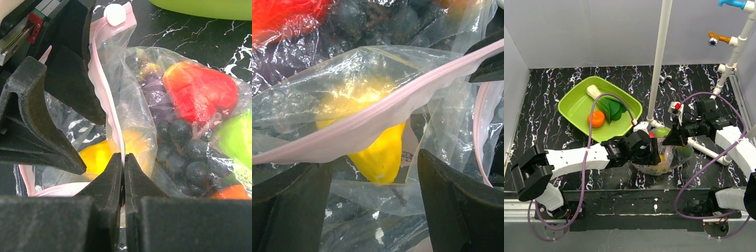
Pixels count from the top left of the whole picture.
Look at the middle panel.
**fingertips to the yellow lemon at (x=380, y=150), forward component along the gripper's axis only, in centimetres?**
1.0 centimetres or so.

